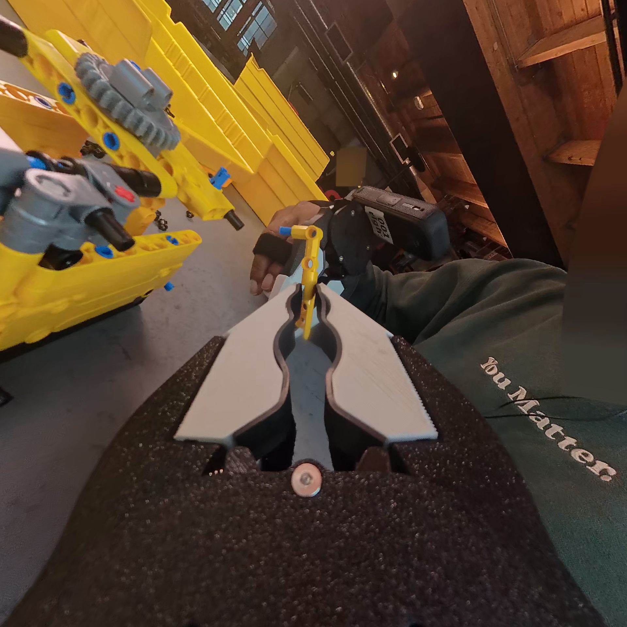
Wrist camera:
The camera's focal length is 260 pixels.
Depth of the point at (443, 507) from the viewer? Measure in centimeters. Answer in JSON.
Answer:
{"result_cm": 4.8}
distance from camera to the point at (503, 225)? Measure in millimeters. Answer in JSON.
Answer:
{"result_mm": 4091}
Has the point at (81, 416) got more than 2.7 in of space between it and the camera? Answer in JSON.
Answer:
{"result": true}
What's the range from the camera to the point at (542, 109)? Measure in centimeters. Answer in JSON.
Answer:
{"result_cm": 319.5}
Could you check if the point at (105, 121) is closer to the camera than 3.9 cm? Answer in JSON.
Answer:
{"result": false}
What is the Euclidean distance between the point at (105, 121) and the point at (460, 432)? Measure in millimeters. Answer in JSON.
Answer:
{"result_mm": 132}
